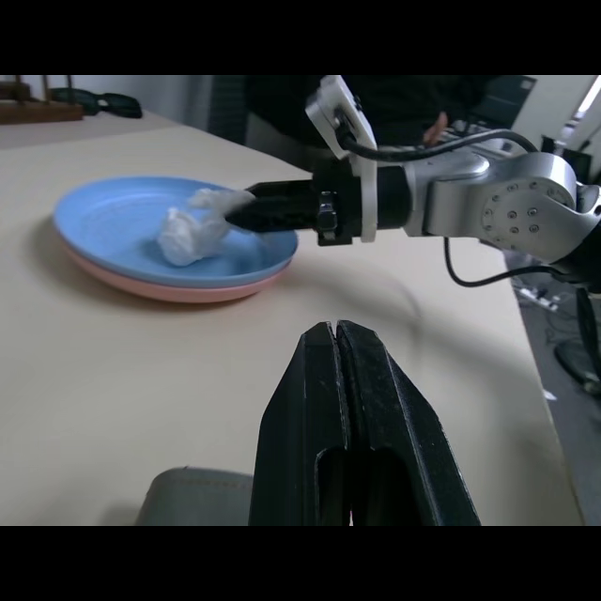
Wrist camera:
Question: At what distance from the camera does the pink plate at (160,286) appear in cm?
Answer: ~24.7 centimeters.

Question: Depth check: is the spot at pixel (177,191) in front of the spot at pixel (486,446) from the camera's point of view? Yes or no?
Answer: No.

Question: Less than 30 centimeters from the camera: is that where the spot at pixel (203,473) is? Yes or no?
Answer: Yes.

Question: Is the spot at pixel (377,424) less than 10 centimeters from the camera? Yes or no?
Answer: Yes.

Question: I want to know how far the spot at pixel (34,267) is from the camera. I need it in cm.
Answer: ~26.5 centimeters.

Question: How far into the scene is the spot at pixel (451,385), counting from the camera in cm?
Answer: ~28.2 centimeters.

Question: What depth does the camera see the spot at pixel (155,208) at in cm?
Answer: ~36.5 centimeters.

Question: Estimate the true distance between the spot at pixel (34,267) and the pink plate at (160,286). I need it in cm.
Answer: ~10.2 centimeters.

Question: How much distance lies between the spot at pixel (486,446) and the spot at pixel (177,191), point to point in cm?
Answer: ~36.0 centimeters.

